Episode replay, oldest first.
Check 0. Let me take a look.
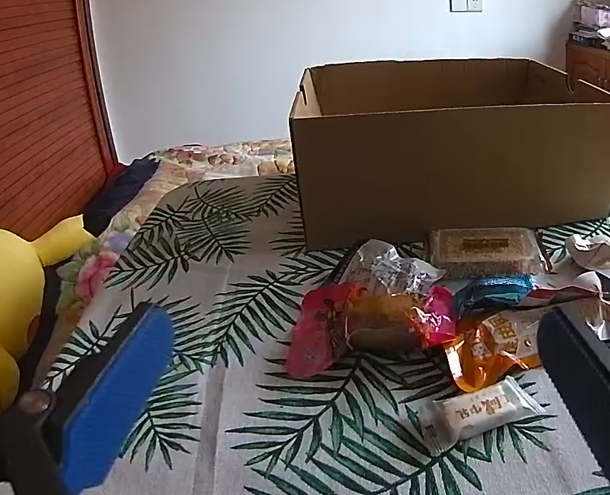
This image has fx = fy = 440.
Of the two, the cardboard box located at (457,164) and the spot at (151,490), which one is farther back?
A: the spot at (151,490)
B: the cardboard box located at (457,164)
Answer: B: the cardboard box located at (457,164)
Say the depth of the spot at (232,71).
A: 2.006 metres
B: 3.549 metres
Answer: A: 2.006 metres
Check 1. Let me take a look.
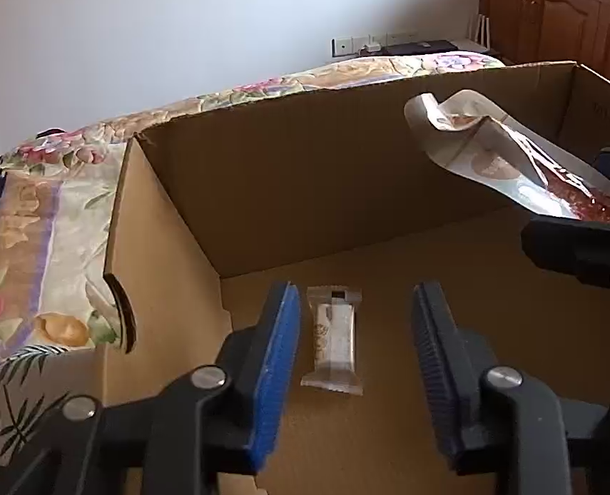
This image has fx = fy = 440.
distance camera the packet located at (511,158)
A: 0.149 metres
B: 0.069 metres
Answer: A: 0.149 metres
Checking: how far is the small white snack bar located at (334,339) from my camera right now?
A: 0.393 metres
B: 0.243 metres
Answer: B: 0.243 metres
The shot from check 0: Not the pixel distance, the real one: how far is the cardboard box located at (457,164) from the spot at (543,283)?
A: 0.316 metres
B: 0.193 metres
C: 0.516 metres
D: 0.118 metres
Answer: D: 0.118 metres
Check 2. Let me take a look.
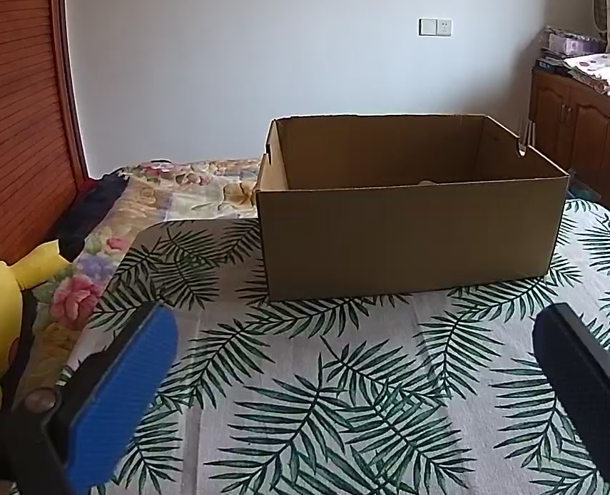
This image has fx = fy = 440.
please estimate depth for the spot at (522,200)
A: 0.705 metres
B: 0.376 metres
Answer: B: 0.376 metres
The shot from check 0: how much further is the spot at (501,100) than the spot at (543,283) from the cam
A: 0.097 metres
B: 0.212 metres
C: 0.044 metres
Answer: B: 0.212 metres
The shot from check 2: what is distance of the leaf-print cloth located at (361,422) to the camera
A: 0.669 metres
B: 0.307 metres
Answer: B: 0.307 metres
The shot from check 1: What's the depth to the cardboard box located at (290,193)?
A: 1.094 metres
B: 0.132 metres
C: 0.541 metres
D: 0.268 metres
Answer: D: 0.268 metres
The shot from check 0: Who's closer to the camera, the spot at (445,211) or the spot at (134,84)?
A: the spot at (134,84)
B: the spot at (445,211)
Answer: B: the spot at (445,211)
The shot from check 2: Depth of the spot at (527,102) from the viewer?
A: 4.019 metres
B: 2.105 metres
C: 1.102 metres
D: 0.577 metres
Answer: B: 2.105 metres
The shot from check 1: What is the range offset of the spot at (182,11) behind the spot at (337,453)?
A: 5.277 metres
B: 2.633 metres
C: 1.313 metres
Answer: C: 1.313 metres
